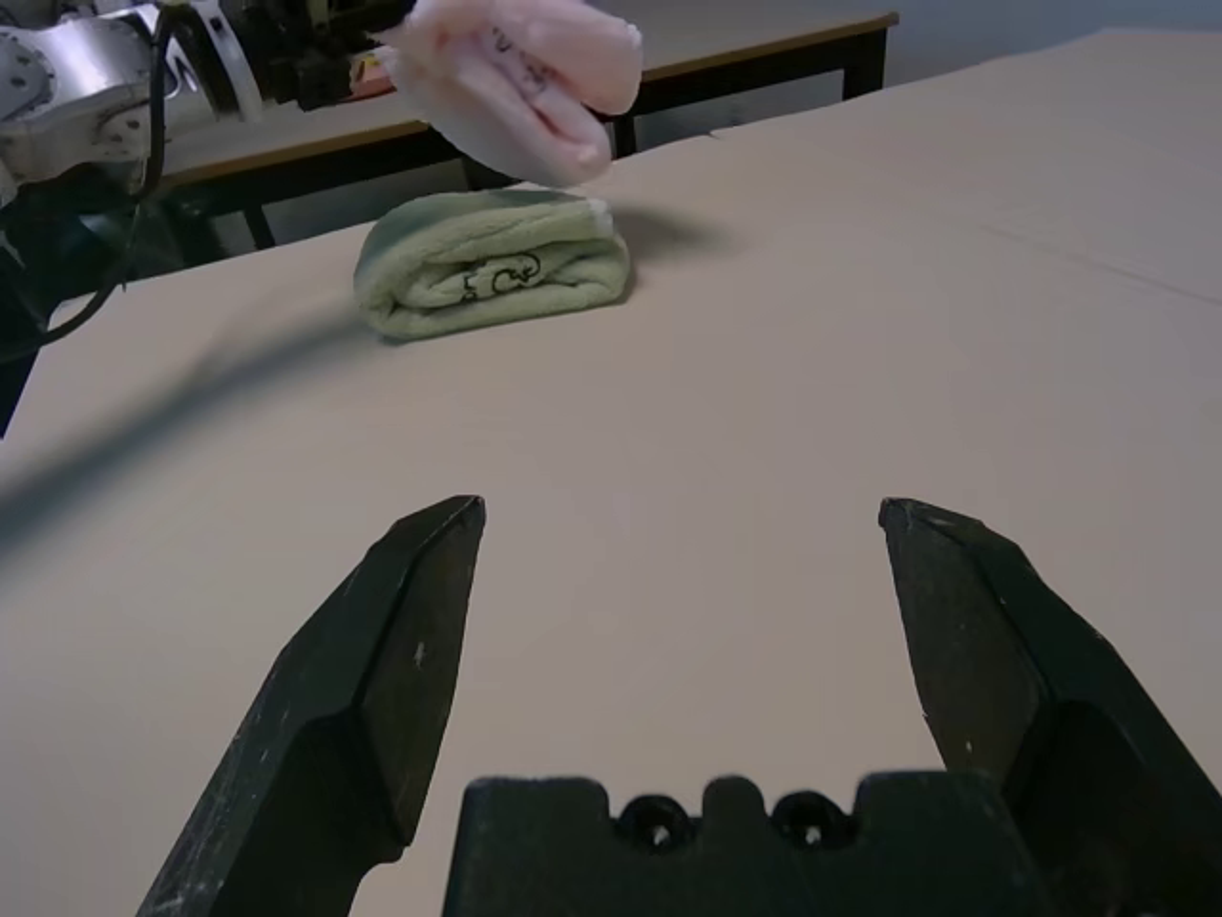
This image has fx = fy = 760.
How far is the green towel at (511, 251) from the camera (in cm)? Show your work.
Real size ≈ 17.3 cm
Endpoints: (355, 280), (616, 233)
Apparent size = √((616 − 355)² + (280 − 233)²) = 265 px
Distance from the camera = focal length × real size / apparent size = 760 × 17.3 / 265 = 49.6 cm
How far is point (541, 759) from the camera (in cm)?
21.8
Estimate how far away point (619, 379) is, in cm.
40.5
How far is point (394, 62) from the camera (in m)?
0.46
